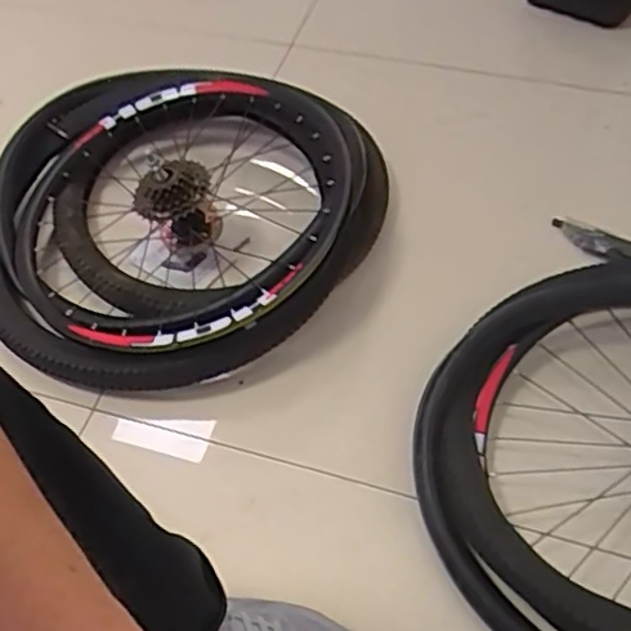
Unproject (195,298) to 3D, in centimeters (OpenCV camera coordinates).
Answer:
(-16.1, -2.3, 97.6)

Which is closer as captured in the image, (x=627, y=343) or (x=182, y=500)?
(x=182, y=500)

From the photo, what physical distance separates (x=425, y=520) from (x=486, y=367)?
21.7 centimetres

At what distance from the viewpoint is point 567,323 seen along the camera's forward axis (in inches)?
37.86

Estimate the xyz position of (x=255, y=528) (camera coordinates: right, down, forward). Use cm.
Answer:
(-6.7, 23.8, 79.9)

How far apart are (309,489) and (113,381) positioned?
0.280 m

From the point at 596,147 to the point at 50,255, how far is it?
842 mm

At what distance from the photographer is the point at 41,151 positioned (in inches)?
45.32

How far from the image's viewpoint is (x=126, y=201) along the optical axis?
3.461 feet

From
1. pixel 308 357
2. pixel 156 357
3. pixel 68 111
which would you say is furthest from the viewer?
pixel 68 111

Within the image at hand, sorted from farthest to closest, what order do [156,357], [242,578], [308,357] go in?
[308,357] → [156,357] → [242,578]

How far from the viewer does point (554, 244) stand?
1.075m

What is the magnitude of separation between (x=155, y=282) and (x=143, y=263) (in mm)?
35

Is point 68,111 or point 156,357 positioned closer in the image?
point 156,357

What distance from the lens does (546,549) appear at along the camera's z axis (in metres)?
0.792

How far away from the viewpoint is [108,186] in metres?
1.096

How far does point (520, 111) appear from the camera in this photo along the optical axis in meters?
1.280

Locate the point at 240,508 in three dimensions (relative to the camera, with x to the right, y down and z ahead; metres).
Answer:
(-0.086, 0.221, 0.822)

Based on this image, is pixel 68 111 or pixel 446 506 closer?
pixel 446 506

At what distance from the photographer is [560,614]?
65.7cm

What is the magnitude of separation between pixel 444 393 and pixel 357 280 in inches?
14.67

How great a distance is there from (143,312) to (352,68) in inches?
27.16

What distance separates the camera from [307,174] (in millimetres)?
1101
